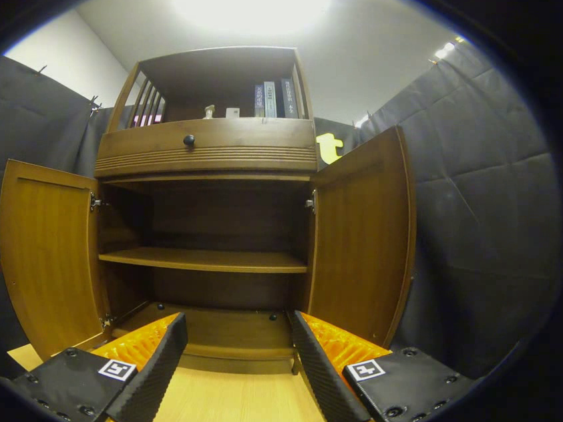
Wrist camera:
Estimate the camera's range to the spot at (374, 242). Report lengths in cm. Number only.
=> 23.5
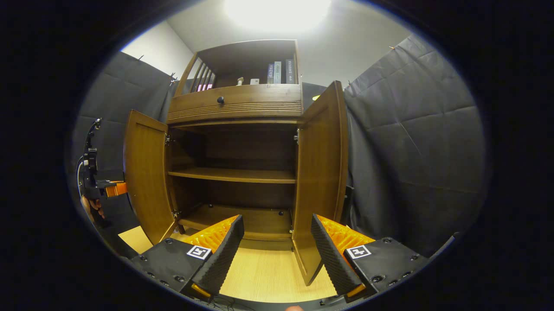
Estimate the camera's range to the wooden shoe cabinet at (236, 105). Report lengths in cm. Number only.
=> 43.1
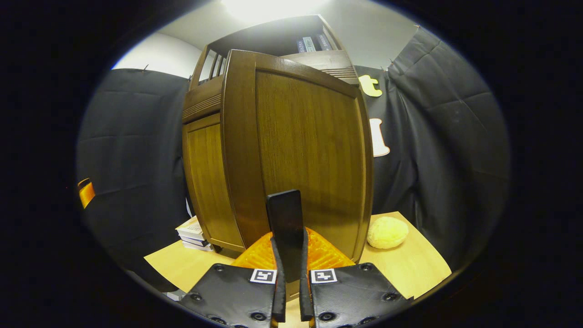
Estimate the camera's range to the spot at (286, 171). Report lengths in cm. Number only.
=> 17.5
